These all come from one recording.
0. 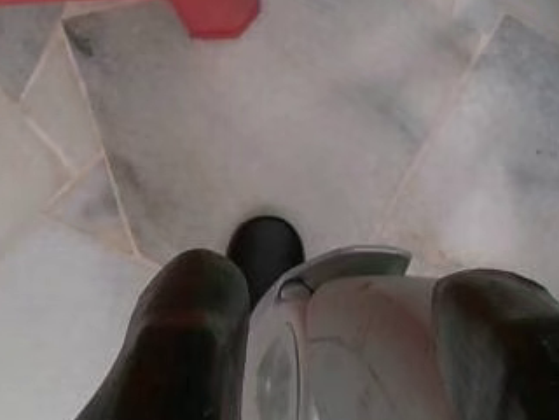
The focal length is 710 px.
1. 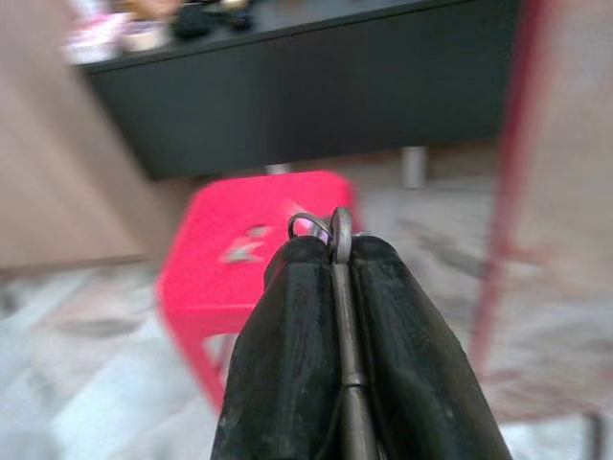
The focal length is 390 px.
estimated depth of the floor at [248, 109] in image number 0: 629mm
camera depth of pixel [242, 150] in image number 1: 1005mm
